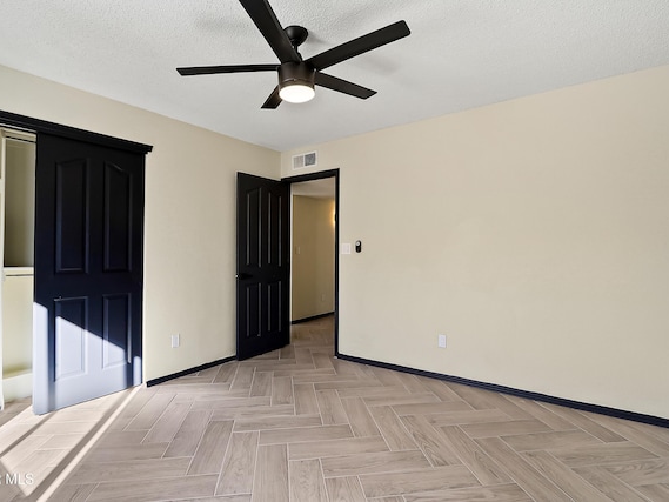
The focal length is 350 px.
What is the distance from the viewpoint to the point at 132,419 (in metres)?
2.55

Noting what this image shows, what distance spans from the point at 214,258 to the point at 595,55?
142 inches

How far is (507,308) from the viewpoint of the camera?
10.0 ft

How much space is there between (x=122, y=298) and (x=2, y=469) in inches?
54.0

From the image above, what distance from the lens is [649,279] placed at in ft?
8.22

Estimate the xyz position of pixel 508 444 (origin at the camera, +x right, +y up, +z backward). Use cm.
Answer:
(110, -123, -226)

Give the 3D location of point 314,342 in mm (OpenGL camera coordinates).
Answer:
(-273, -1233, -4738)

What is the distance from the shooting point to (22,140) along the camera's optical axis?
2.81 meters

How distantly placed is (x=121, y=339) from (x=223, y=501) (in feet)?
6.30

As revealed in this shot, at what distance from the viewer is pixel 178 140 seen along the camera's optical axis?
11.3 ft

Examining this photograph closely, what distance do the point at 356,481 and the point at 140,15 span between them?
2.78 m

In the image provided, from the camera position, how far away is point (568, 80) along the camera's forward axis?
106 inches

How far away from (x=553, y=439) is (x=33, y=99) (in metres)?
4.33

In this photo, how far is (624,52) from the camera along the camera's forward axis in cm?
231

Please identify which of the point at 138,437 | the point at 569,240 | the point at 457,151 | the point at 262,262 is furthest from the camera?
the point at 262,262

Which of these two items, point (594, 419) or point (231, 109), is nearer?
point (594, 419)

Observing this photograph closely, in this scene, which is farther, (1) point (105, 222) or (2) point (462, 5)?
(1) point (105, 222)

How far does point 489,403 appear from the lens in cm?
286

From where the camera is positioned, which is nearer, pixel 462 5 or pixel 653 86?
pixel 462 5

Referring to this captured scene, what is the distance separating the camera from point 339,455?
212 centimetres

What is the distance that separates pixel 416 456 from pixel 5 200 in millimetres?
3703

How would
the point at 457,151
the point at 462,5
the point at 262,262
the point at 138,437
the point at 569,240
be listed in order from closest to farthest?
the point at 462,5 → the point at 138,437 → the point at 569,240 → the point at 457,151 → the point at 262,262

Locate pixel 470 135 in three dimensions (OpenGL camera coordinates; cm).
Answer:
(124, 105, -323)
